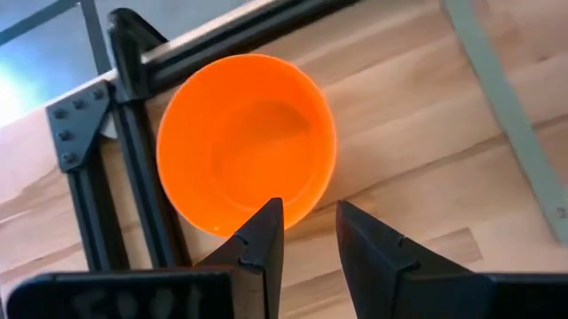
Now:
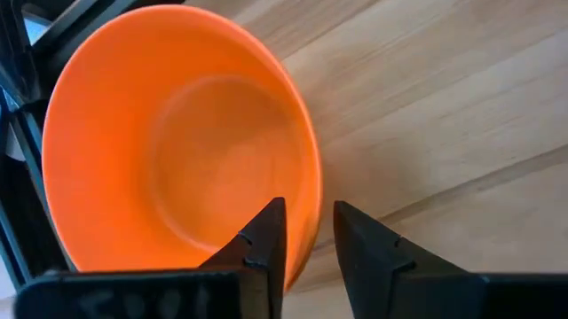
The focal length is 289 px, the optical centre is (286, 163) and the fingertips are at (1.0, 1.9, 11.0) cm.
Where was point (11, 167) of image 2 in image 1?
[102, 142]
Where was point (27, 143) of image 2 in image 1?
[121, 127]
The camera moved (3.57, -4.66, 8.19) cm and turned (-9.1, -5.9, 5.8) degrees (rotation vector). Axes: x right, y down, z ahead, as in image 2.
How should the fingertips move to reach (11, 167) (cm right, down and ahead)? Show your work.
Same point in image 1: (102, 142)
Lens distortion: small
With the camera's turn undone = (102, 142) rotated by (9.1, 5.9, -5.8) degrees = (135, 114)
Disparity in x = 135 - 11 = 124 px
Pixels from centre = 135 - 286 = -151 px
Depth = (focal length * move right - pixels from centre * move ahead) / disparity = (289 * 3.57 - (-151) * 8.19) / 124 = (1031.73 - (-1236.69)) / 124 = 2268.42 / 124 = 18.3 cm
Right of the camera ≈ -17.6 cm
Down from the camera ≈ 0.3 cm
From the fingertips = (right, down, depth) - fingertips = (-17.6, 0.3, 18.3) - (1.0, 1.9, 11.0) = (-18.6, -1.6, 7.3) cm
Would the fingertips close on that exact spot? no
